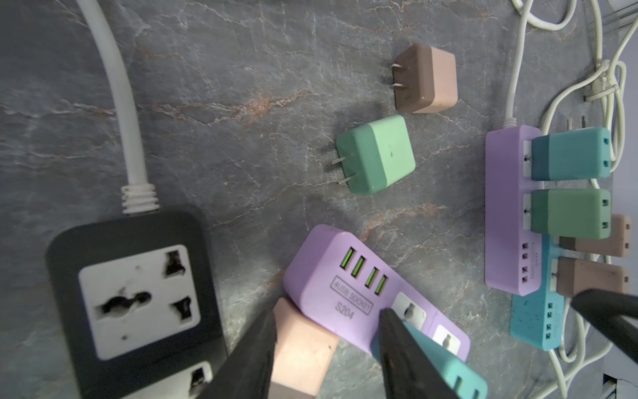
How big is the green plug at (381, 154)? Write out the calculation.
True size ≈ 5.0 cm
Opposite edges: (342, 166), (411, 146)
Size in pixels = sqrt((411 - 342)^2 + (166 - 146)^2) = 72 px
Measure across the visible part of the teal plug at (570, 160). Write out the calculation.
True size ≈ 4.1 cm
Opposite edges: (569, 131), (572, 179)
Size in pixels = sqrt((572 - 569)^2 + (179 - 131)^2) = 48 px
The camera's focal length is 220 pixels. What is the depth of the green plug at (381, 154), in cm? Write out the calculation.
Distance = focal length * true size / size in pixels = 220 * 5.0 / 72 = 15.3 cm
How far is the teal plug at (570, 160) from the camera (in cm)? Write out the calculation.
Distance = focal length * true size / size in pixels = 220 * 4.1 / 48 = 18.8 cm
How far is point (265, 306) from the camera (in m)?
0.14
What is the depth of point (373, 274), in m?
0.14
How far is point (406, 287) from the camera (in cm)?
15.2
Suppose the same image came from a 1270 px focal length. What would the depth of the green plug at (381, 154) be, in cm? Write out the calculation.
Distance = focal length * true size / size in pixels = 1270 * 5.0 / 72 = 88.2 cm
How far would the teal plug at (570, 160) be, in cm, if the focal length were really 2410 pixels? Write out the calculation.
Distance = focal length * true size / size in pixels = 2410 * 4.1 / 48 = 205.9 cm
